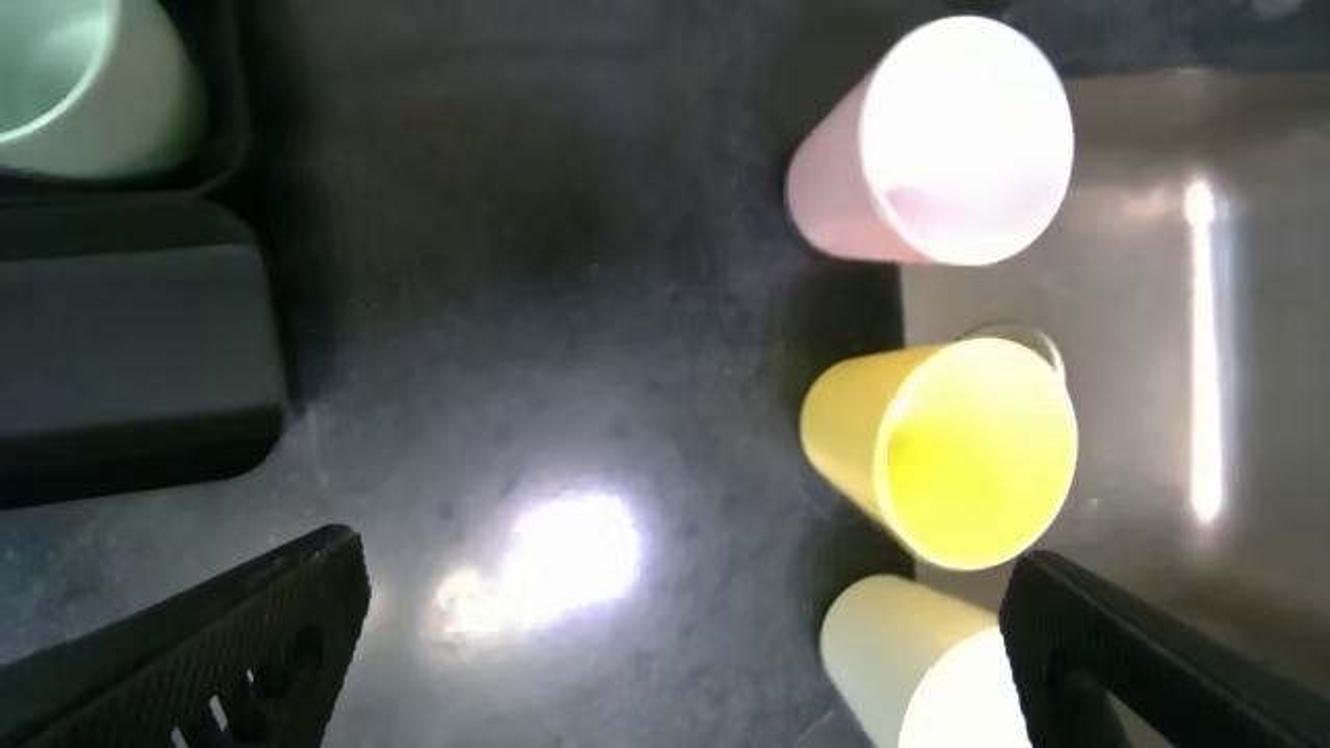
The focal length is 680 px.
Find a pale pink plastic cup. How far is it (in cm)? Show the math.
Location: (971, 107)
Opposite edges: (861, 83), (1026, 244)
Span in the image = √((1026 - 861)² + (244 - 83)²) = 231 px
Actual span ≈ 7.6 cm
Distance = focal length × actual span / span in the image = 680 × 7.6 / 231 = 22.4 cm
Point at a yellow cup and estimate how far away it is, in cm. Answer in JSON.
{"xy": [936, 422], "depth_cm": 27.0}
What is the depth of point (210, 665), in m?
0.066
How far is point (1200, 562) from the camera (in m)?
0.355
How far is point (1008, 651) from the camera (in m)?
0.096
